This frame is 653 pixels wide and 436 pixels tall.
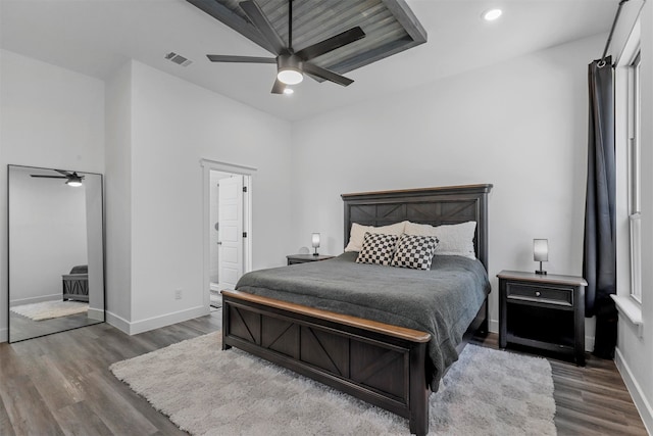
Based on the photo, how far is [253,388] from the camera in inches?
90.9

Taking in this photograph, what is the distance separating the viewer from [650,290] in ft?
6.04

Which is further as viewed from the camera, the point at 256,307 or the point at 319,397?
the point at 256,307

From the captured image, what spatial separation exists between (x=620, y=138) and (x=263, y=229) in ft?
14.8

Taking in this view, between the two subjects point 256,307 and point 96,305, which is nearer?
point 256,307

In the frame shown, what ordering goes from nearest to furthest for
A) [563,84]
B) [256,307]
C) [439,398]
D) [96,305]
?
[439,398]
[256,307]
[563,84]
[96,305]

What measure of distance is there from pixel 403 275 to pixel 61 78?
178 inches

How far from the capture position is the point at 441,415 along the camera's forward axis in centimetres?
198

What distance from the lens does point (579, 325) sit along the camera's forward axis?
2719 millimetres

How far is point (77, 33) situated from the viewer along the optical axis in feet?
10.0

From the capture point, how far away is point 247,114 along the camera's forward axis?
16.3ft

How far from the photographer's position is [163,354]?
9.56 feet

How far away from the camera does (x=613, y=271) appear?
273 cm

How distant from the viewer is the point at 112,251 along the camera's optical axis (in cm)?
388

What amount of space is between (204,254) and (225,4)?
9.72 ft

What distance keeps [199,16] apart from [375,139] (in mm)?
2706

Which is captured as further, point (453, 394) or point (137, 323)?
point (137, 323)

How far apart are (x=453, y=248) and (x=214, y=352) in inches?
106

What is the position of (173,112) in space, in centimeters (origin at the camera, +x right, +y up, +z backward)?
(-195, 134, -398)

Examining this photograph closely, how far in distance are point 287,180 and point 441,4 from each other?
366 centimetres

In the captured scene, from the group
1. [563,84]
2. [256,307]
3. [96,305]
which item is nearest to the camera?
[256,307]

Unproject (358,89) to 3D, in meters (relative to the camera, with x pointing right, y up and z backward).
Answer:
(0.45, 1.81, -4.38)

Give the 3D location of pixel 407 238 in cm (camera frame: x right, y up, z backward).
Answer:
(90, -23, -344)
